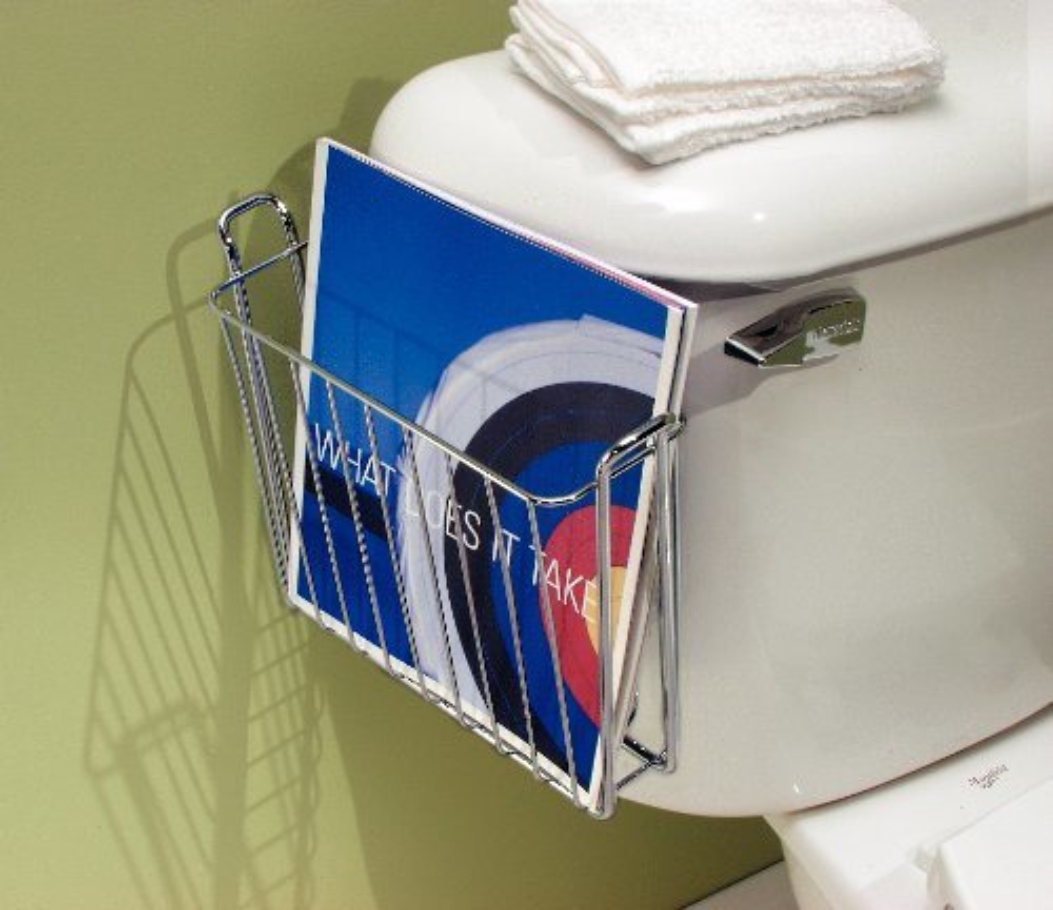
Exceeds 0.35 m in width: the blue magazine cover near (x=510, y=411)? no
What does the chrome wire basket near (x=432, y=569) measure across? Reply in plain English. Just about 0.22 m.
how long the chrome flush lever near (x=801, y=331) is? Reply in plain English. It's about 0.07 m long.
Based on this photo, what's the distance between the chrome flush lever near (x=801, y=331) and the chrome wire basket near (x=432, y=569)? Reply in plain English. It comes to 0.26 m.
